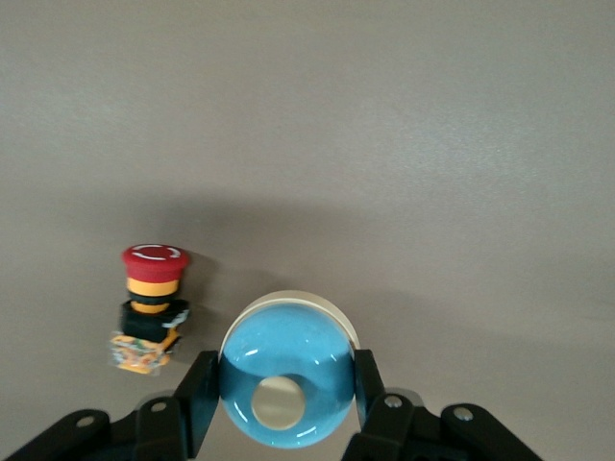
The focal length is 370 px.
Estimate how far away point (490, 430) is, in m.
0.098
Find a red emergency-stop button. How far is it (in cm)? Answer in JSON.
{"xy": [152, 263], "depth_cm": 21.9}
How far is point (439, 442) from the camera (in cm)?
10.2
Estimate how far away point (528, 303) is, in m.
0.234
